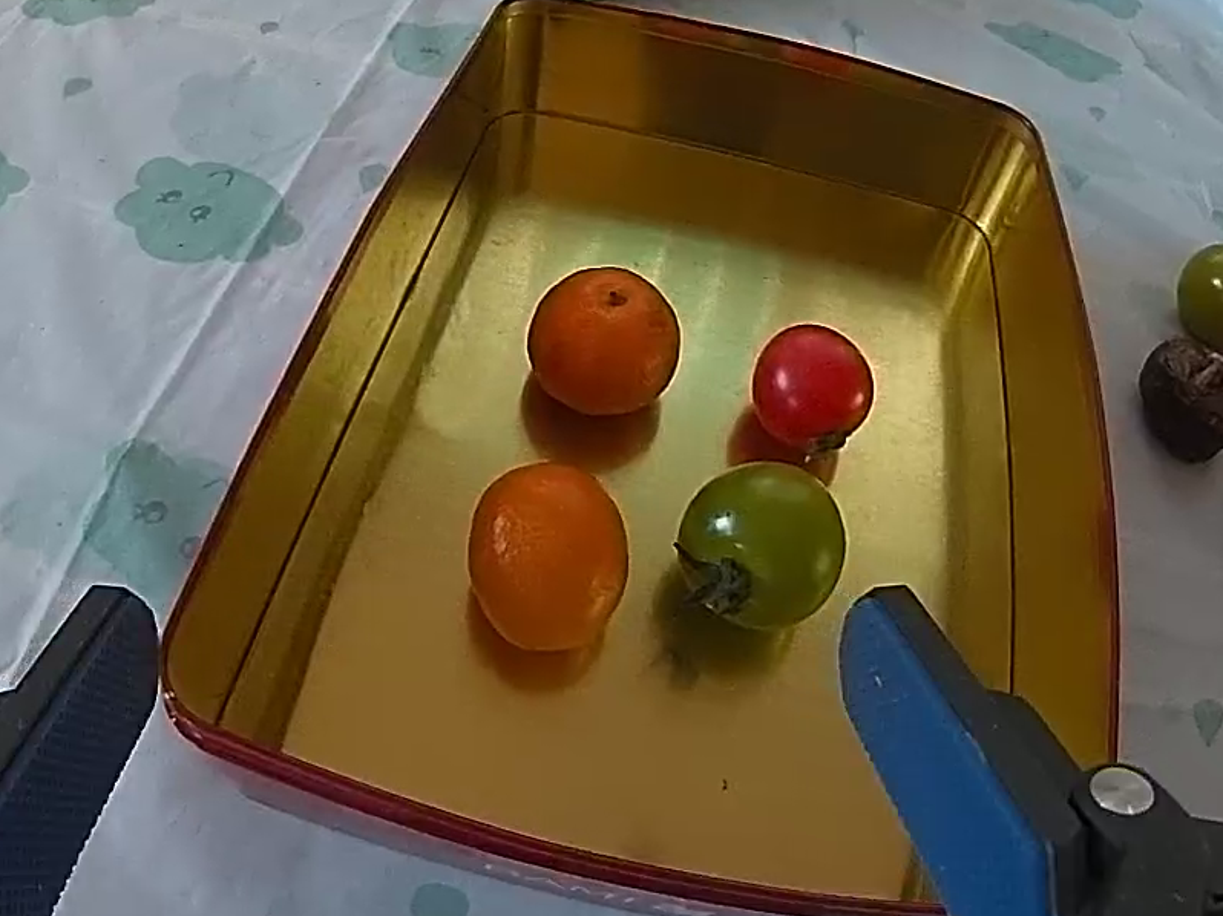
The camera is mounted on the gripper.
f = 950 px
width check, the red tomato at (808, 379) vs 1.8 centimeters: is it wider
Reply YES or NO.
YES
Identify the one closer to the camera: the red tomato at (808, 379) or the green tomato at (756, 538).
green tomato
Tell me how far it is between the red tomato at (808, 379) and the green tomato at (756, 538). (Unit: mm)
52
